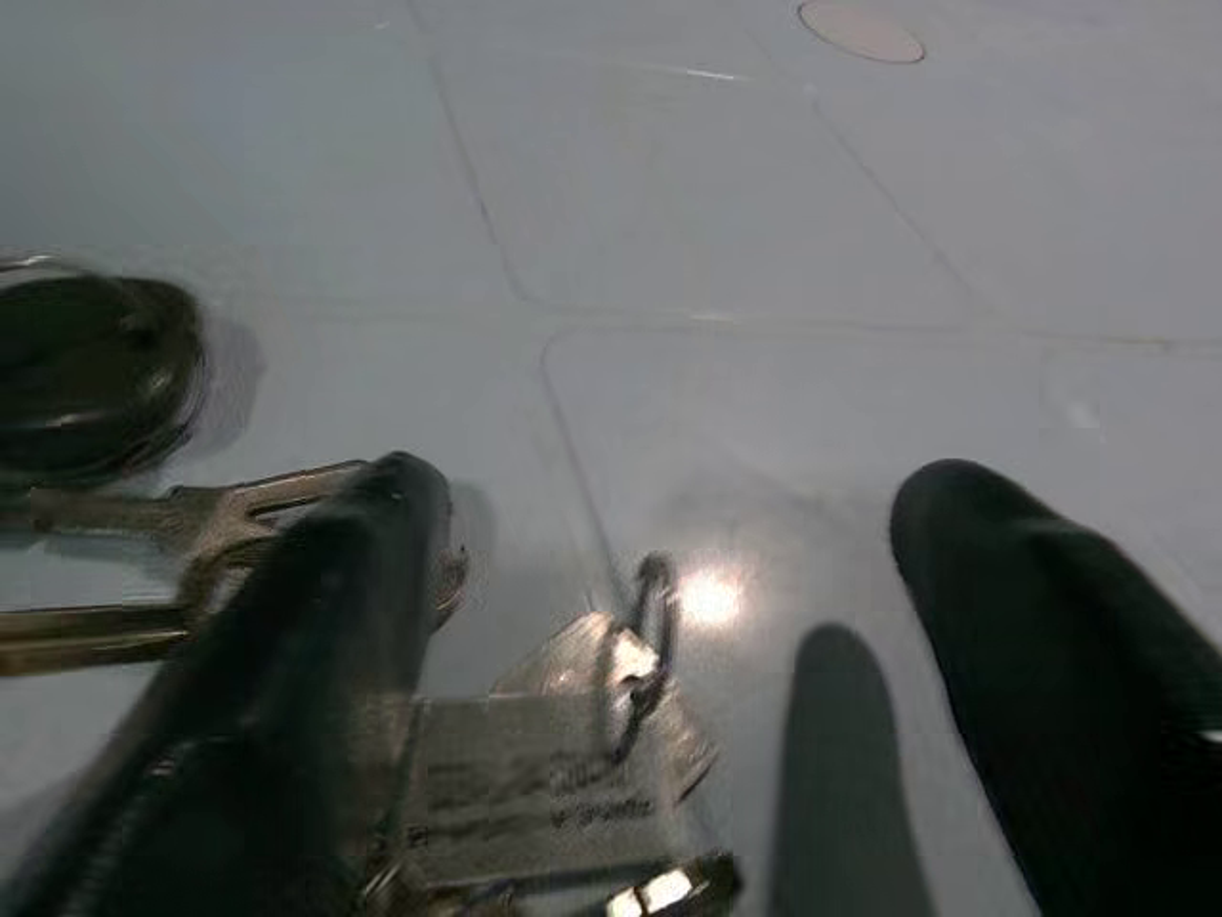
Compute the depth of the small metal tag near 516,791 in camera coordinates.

about 8.9 centimeters

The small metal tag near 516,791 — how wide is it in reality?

about 2.0 centimeters

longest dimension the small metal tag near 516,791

about 3.0 centimeters

